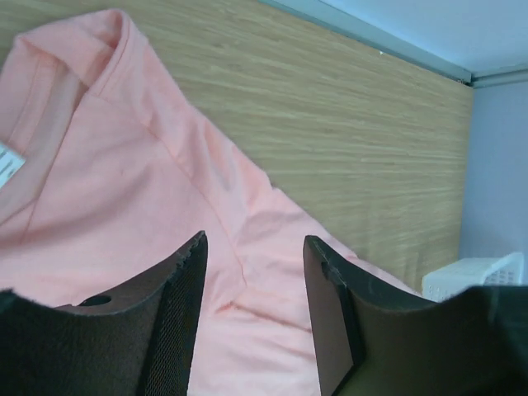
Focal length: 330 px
**Question:** To slip past the small white tag at 11,161 without contact, should the gripper travel along the left or right part of the frame?
**Answer:** right

**Question:** Looking at a transparency of this image from the side where it reads correctly, is the pink cloth at 129,172 to the right or left?
**Answer:** left

**Question:** Suppose the image is cut in two down the middle and only the left piece is saved. Is the part of the pink cloth at 129,172 in the saved piece?
**Answer:** yes

